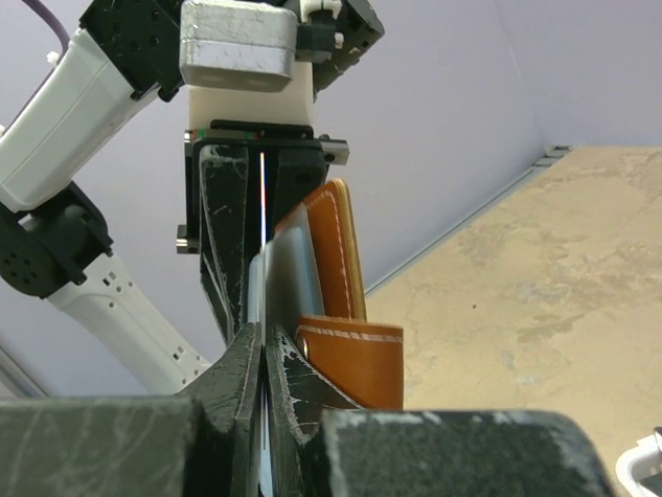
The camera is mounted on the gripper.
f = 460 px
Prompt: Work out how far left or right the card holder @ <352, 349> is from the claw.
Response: right: 2.0 cm

